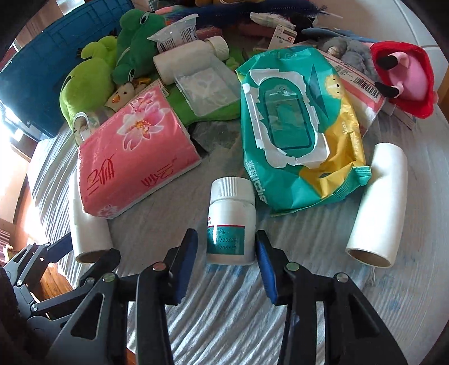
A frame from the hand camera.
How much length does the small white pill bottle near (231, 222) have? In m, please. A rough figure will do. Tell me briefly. 0.06 m or so.
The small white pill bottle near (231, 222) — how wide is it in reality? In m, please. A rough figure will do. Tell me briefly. Roughly 0.03 m.
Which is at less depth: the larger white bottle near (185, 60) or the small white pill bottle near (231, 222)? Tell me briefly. The small white pill bottle.
